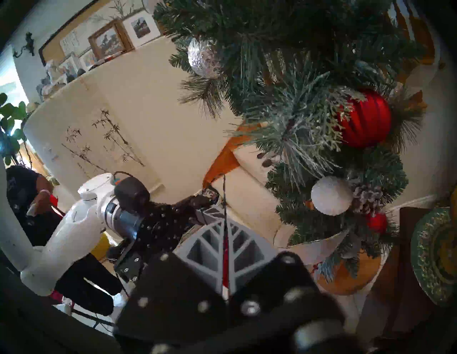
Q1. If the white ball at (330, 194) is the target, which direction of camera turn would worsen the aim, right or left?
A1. Left

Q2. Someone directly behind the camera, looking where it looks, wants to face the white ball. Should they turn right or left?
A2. Right

